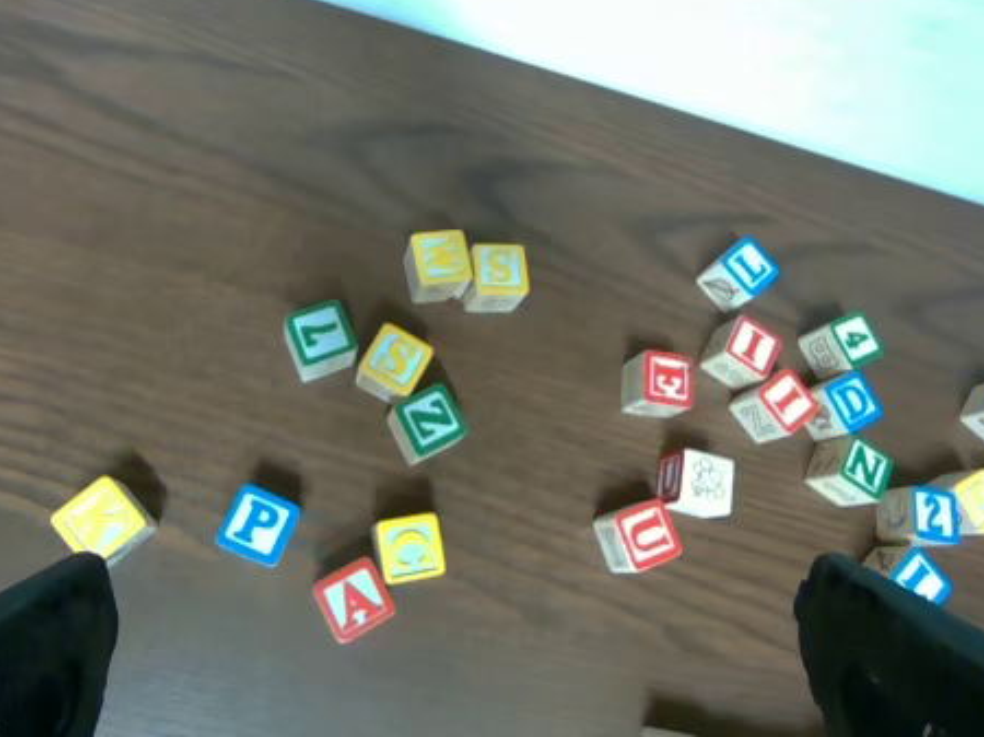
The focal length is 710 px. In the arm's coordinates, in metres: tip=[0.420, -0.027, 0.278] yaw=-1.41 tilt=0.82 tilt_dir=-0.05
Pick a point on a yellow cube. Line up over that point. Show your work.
Yellow cube: pixel (405, 536)
Going straight down, the gripper lands at: (326, 593)
Error right in the picture ≈ 0.036 m
Error up in the picture ≈ 0.027 m
Picture right, in the arm's axes = (cos(yaw), sin(yaw)) = (cos(-1.41), sin(-1.41)) = (0.160, -0.987)
Picture up, in the arm's axes = (-sin(yaw), cos(yaw)) = (0.987, 0.160)
Move = error right · picture right + error up · picture up = 0.036 · (0.160, -0.987) + 0.027 · (0.987, 0.160) = (0.032, -0.031) m
New position = tip + move = (0.420, -0.027) + (0.032, -0.031) = (0.452, -0.058) m
Length of the move = √(0.032² + (-0.031)²) = 0.045 m
Already lined up (within 0.02 m)? 0.045 ≥ 0.02, so no
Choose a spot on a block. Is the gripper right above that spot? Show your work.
Block: pixel (259, 525)
Going straight down, the gripper lands at: (326, 593)
Error right in the picture ≈ -0.034 m
Error up in the picture ≈ 0.030 m
Picture right, in the arm's axes = (cos(yaw), sin(yaw)) = (cos(-1.41), sin(-1.41)) = (0.160, -0.987)
Picture up, in the arm's axes = (-sin(yaw), cos(yaw)) = (0.987, 0.160)
Move = error right · picture right + error up · picture up = -0.034 · (0.160, -0.987) + 0.030 · (0.987, 0.160) = (0.024, 0.038) m
New position = tip + move = (0.420, -0.027) + (0.024, 0.038) = (0.444, 0.011) m
Length of the move = √(0.024² + 0.038²) = 0.045 m
Lined up (within 0.02 m)? 0.045 ≥ 0.02, so no
